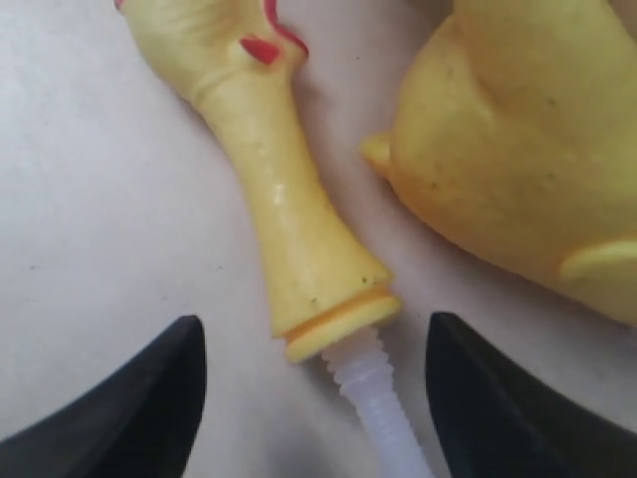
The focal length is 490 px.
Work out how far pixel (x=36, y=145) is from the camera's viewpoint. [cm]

17.5 centimeters

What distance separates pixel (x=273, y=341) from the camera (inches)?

6.4 inches

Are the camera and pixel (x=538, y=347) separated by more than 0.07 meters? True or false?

true

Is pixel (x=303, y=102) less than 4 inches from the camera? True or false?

false

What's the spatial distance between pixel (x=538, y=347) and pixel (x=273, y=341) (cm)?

9.2 centimeters

